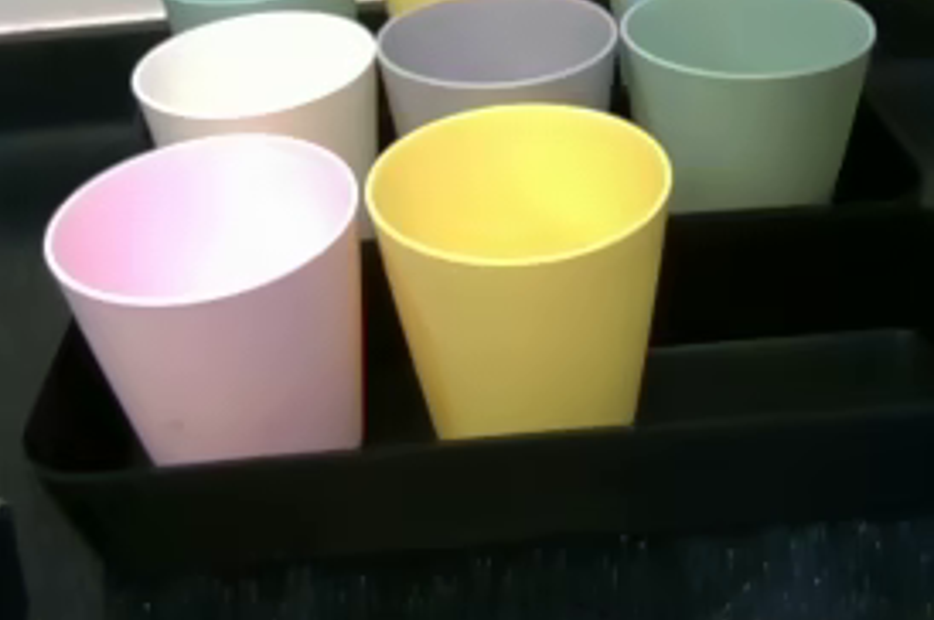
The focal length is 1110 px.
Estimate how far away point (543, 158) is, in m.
0.299
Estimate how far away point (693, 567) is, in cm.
27.6
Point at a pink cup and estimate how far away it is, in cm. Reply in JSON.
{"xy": [206, 240], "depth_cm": 30.1}
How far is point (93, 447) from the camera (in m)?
0.298
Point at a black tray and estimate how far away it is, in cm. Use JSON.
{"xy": [864, 352], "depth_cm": 33.5}
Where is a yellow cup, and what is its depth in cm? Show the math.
Pixel: (523, 189)
Edges: (511, 105), (539, 431)
Apparent size = sqrt((539 - 511)^2 + (431 - 105)^2) = 327 px
Real size ≈ 8.7 cm
Depth = focal length * real size / apparent size = 1110 * 8.7 / 327 = 29.5 cm
